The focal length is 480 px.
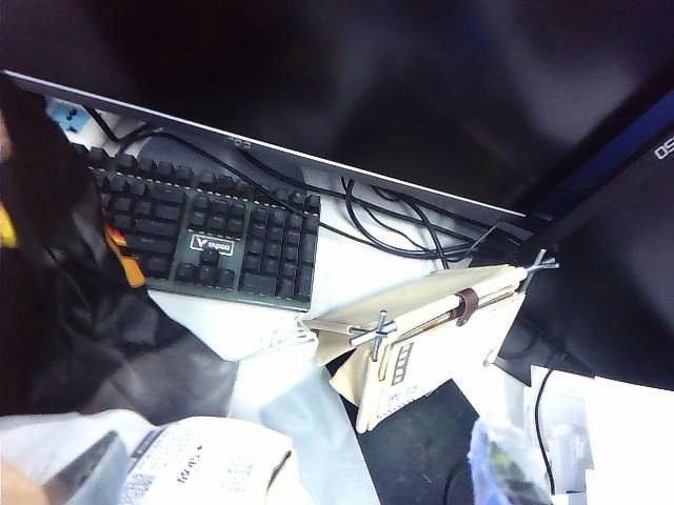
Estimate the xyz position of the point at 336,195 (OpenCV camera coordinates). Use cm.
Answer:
(-0.8, -7.1, 60.5)

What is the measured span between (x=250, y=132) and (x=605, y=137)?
0.311m

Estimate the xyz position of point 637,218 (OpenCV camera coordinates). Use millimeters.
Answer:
(257, -28, 420)

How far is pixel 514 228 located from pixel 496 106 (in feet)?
0.913

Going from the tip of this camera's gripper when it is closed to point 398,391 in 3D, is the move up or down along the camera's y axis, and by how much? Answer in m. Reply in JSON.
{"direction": "down", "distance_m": 0.104}

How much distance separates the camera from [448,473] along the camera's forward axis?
1.669ft

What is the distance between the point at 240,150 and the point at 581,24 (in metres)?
0.342

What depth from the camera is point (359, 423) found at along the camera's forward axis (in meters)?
0.475

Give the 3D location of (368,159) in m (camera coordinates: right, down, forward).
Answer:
(0.024, -0.088, 0.457)

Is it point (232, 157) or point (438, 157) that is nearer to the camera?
point (438, 157)

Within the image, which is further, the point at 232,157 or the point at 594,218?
the point at 232,157

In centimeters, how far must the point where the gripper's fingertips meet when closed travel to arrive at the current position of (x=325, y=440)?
41.4

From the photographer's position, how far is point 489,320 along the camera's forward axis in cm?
48.8

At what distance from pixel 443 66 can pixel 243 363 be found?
0.336 meters

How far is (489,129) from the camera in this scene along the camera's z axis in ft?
1.371

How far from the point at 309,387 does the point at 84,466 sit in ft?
1.412

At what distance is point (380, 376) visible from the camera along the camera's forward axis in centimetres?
43.6

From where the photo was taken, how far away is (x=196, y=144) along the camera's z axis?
21.77 inches

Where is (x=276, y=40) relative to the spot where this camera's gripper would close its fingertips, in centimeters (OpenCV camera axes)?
(-4.0, -19.2, 25.9)

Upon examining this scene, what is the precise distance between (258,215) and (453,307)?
23.2 cm

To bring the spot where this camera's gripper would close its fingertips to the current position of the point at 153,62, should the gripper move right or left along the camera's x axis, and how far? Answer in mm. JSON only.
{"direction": "left", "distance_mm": 140}

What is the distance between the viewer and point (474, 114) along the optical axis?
1.324 ft

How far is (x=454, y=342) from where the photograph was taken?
479 millimetres

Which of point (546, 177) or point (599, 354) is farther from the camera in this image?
point (599, 354)

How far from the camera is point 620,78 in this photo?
36.4cm
